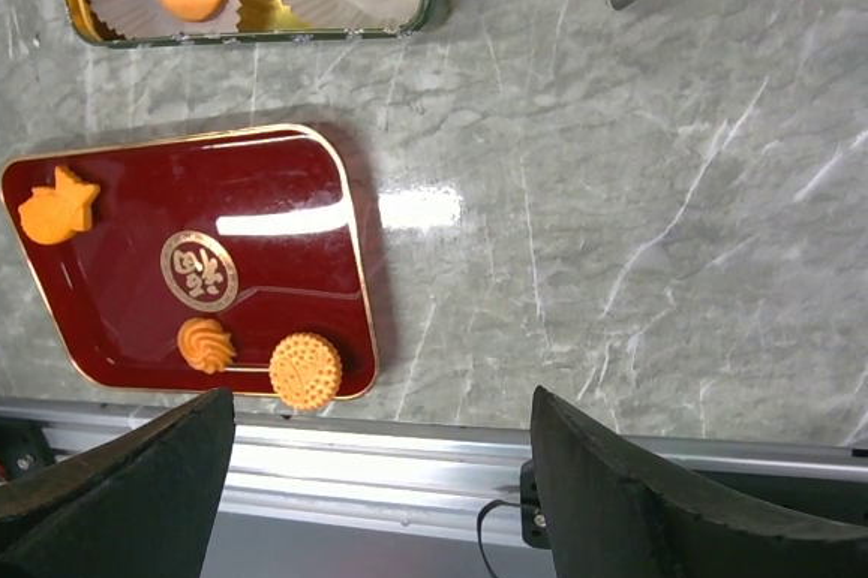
Tell me which is farther from the gripper's fingertips, the fish or the swirl.
A: the swirl B: the fish
B: the fish
Going by the image alone, is the fish on the right or the left of the disc?
A: left B: right
A: left
